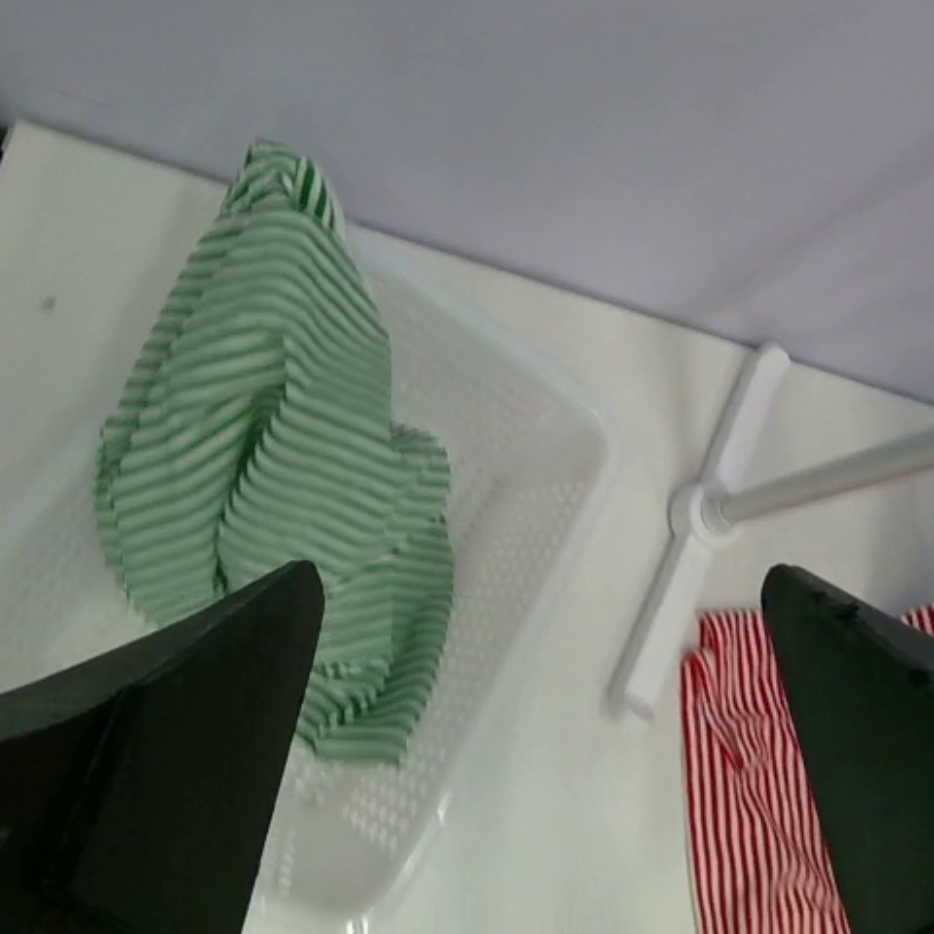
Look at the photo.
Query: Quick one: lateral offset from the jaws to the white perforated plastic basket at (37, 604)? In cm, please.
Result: 27.6cm to the left
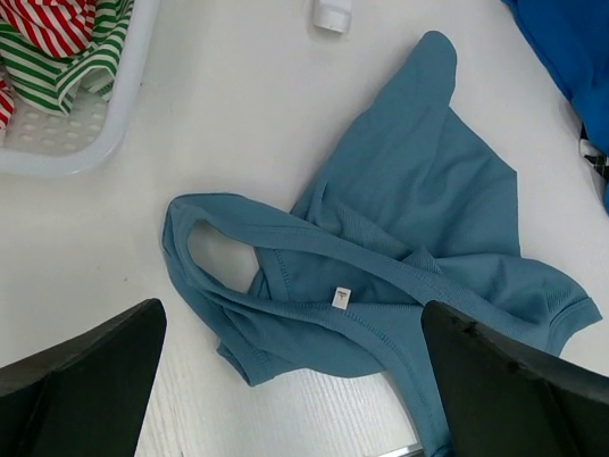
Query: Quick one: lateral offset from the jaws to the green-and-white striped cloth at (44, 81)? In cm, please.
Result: 19.4cm to the left
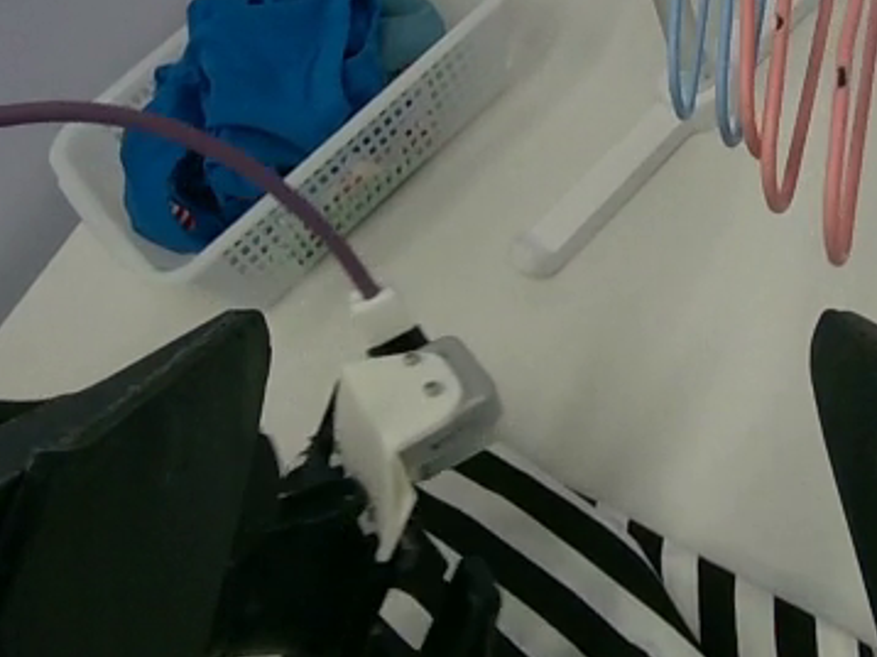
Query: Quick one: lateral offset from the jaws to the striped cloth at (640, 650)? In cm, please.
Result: 4.6cm to the right
